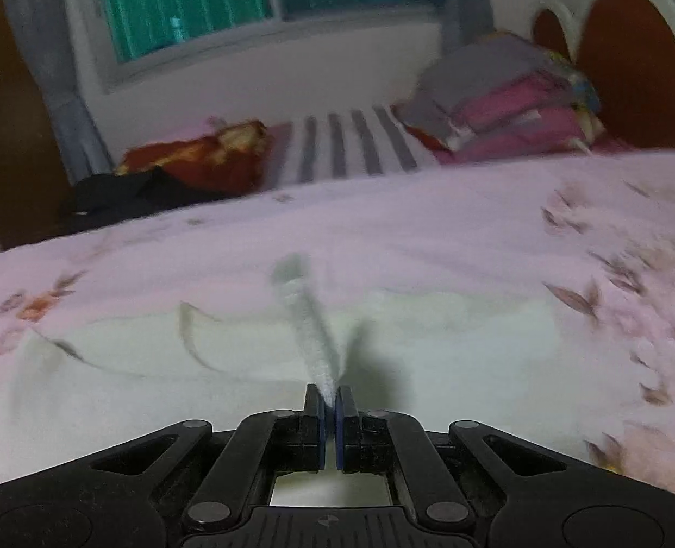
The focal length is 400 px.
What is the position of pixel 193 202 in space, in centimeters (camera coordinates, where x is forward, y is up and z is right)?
(101.6, 19.4, -38.0)

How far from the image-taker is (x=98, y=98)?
1559 mm

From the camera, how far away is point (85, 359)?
282mm

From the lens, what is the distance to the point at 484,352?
0.780 ft

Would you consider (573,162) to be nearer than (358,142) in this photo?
Yes

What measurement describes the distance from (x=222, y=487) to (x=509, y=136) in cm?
123.8

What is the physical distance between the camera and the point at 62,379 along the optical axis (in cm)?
26.5

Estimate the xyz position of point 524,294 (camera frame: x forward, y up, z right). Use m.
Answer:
(0.276, -0.014, 0.138)

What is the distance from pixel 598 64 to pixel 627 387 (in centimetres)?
139.9

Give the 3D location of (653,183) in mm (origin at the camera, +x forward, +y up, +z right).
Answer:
(376, 117, 390)

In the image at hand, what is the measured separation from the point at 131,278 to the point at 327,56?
5.149ft

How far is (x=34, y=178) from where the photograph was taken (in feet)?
5.593

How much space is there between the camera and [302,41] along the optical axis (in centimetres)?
155.2

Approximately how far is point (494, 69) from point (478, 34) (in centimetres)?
49.0

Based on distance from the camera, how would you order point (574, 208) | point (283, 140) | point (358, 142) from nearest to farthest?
point (574, 208) < point (358, 142) < point (283, 140)

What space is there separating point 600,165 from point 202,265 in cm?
47.8

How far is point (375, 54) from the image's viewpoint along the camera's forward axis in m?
1.595

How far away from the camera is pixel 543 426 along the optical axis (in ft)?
0.619

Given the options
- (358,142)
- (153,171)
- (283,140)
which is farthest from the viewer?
(283,140)

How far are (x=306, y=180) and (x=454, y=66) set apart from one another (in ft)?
2.503

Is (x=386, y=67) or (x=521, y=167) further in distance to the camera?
(x=386, y=67)

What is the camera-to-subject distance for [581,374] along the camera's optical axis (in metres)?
0.214

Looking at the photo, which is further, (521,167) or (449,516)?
(521,167)
